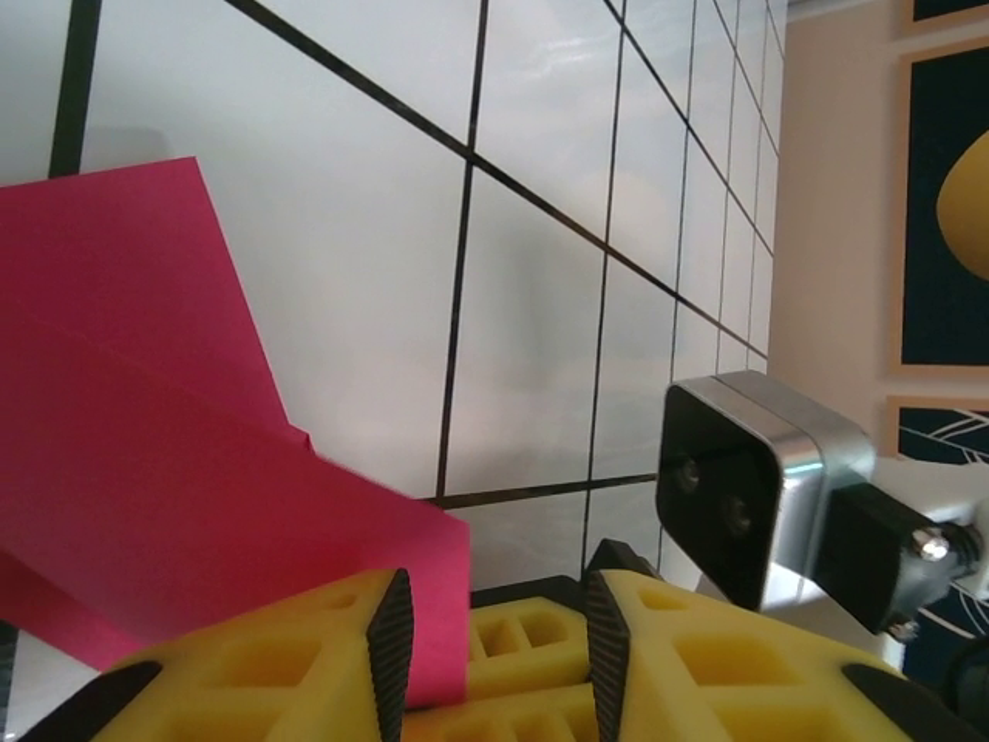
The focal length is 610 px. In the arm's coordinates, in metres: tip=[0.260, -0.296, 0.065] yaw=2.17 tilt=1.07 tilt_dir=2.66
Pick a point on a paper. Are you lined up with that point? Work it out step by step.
Paper: at (112, 503)
Where the gripper would land if it went straight down: (396, 571)
Gap right in the picture ≈ -0.035 m
Gap up in the picture ≈ 0.015 m
Picture right, in the arm's axes = (cos(yaw), sin(yaw)) = (cos(2.17), sin(2.17)) = (-0.564, 0.826)
Picture up, in the arm's axes = (-sin(yaw), cos(yaw)) = (-0.826, -0.564)
Move = gap right * picture right + gap up * picture up = -0.035 * (-0.564, 0.826) + 0.015 * (-0.826, -0.564) = (0.007, -0.037) m
Target = tip + move = (0.260, -0.296) + (0.007, -0.037) = (0.267, -0.333) m
Length of the move = sqrt(0.007^2 + (-0.037)^2) = 0.038 m
Lined up (within 0.02 m)? 0.038 >= 0.02, so no
